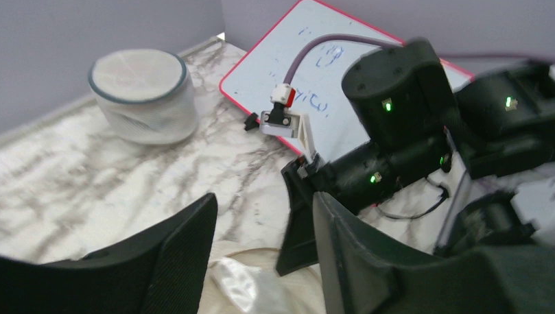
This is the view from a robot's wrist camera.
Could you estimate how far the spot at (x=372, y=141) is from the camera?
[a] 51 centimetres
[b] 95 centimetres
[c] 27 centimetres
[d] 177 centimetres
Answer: c
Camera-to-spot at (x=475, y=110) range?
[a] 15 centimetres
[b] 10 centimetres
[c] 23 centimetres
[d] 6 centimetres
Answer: c
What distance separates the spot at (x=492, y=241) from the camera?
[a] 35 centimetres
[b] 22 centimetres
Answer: a
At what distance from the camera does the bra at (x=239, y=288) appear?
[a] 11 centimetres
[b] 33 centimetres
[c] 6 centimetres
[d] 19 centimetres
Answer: b
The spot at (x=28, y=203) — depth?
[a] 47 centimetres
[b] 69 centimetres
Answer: a
